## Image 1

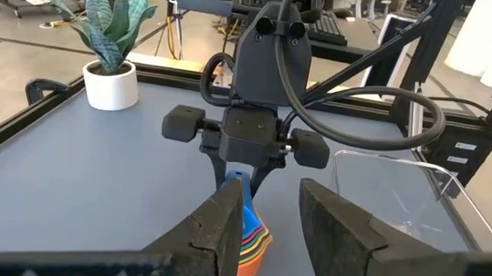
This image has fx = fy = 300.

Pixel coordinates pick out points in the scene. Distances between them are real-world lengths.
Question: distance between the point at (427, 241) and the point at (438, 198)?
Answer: 0.110 metres

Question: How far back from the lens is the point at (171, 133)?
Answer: 0.315 metres

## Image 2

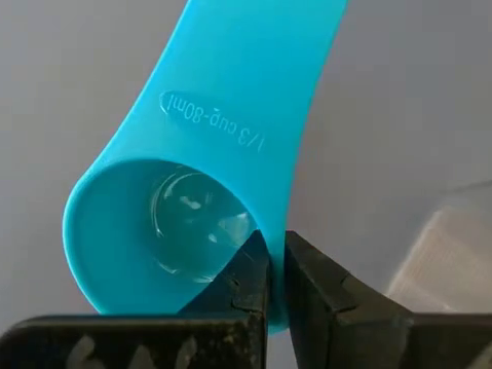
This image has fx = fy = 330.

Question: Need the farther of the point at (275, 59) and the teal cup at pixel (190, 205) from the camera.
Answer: the teal cup at pixel (190, 205)

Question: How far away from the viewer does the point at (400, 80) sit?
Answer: 0.200 metres

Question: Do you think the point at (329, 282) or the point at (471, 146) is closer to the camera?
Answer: the point at (329, 282)

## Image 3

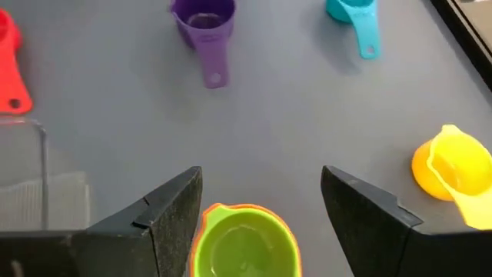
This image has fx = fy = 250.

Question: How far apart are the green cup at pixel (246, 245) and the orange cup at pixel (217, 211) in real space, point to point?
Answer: 0.056 metres

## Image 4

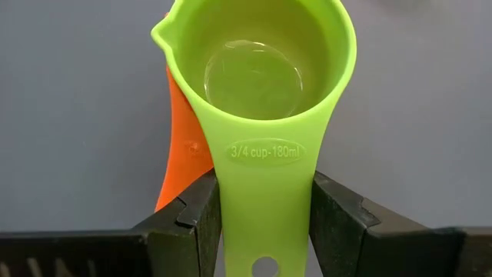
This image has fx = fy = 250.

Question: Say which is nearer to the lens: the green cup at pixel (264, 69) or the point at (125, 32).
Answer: the green cup at pixel (264, 69)

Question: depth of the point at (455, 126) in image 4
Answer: 0.188 metres

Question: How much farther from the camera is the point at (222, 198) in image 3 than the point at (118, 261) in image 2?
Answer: 0.145 metres

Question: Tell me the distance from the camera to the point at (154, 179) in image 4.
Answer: 0.159 metres

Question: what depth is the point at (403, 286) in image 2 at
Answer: 0.195 metres

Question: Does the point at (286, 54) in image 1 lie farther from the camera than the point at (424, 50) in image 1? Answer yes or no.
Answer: no

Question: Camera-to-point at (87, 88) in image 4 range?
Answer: 0.161 metres

